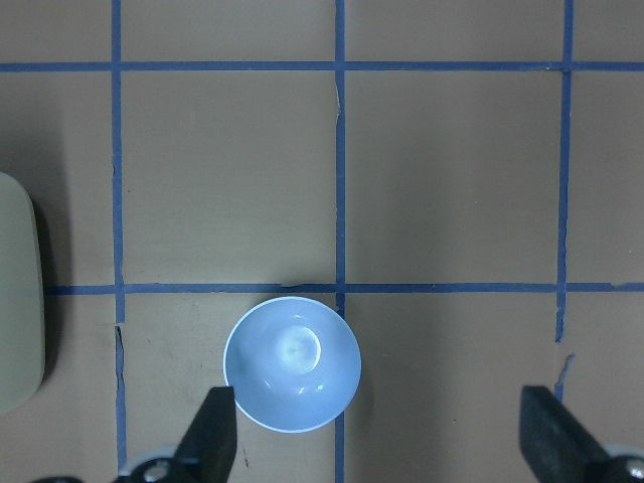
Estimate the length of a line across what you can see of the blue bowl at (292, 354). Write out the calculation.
Real size ~ 13.6 cm
Opposite edges: (262, 303), (322, 424)
Size in pixels = sqrt((322 - 262)**2 + (424 - 303)**2) = 135 px
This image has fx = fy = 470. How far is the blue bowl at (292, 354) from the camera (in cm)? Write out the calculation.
Distance = focal length * real size / size in pixels = 470 * 13.6 / 135 = 47.3 cm
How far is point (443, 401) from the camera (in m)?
0.519
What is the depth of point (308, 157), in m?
0.508
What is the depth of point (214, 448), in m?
0.124
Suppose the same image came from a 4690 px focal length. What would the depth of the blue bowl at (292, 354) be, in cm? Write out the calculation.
Distance = focal length * real size / size in pixels = 4690 * 13.6 / 135 = 472.5 cm
